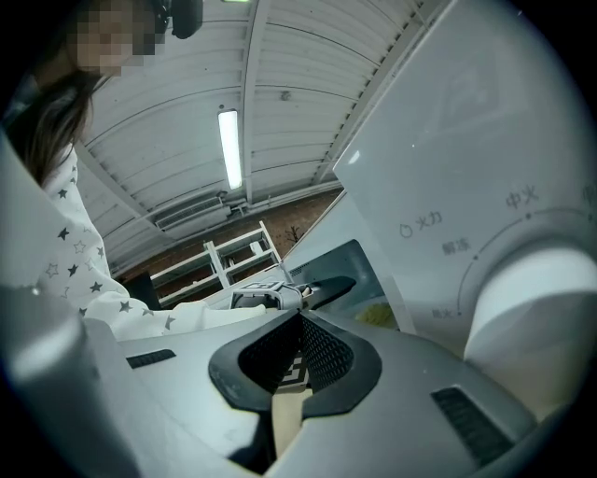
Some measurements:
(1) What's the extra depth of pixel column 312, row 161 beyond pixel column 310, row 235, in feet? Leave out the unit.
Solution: 10.0
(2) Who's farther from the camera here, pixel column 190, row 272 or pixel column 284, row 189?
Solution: pixel column 284, row 189
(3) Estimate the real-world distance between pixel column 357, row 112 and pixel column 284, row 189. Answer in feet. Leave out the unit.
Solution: 8.1
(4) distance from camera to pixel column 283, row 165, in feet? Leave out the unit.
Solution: 9.5
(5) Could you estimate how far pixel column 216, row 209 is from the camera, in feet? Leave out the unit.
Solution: 8.3
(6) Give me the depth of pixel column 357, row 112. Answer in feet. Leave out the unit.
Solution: 6.9
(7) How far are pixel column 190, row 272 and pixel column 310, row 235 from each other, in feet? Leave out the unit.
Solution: 10.0
